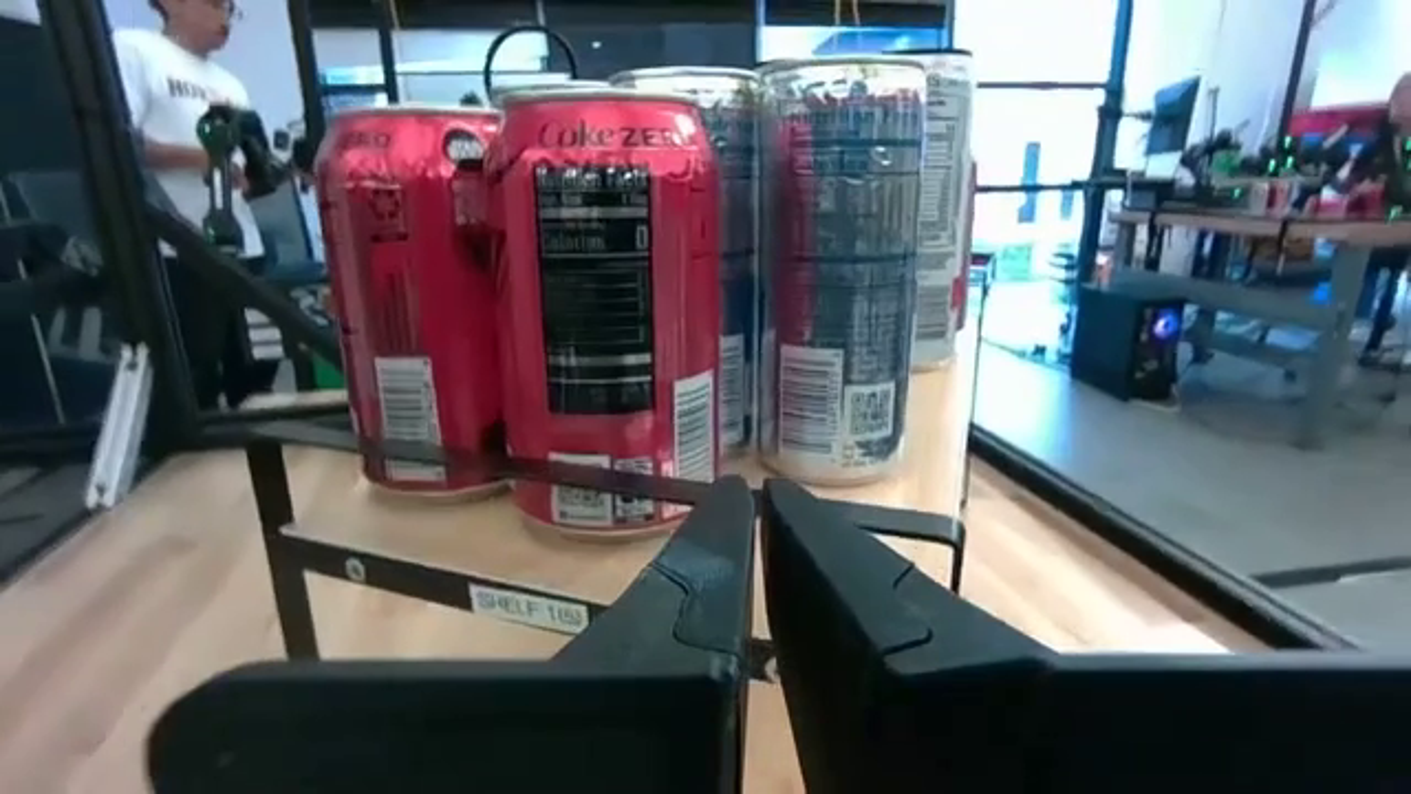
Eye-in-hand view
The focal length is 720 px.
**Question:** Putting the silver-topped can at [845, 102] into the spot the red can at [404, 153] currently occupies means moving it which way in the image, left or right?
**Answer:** left

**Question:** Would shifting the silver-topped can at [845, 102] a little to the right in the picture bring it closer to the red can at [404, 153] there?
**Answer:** no

